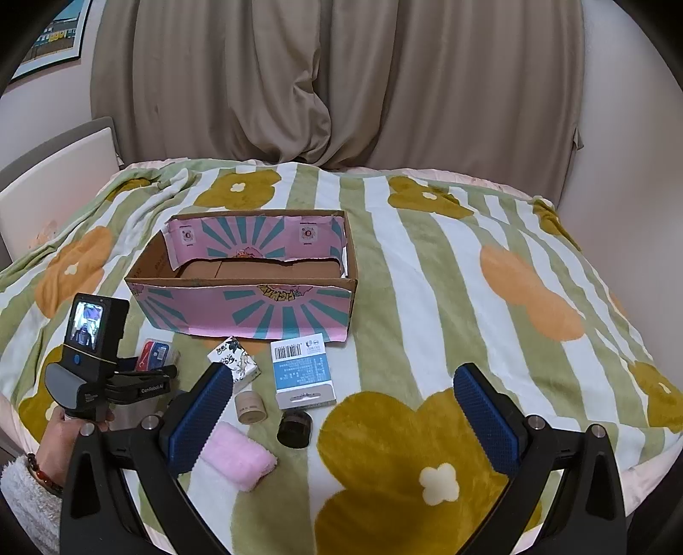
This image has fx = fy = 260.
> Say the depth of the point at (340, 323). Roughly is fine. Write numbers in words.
Thirty-two centimetres
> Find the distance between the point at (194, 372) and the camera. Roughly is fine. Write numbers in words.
Twenty-nine centimetres
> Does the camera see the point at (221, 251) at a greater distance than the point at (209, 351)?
Yep
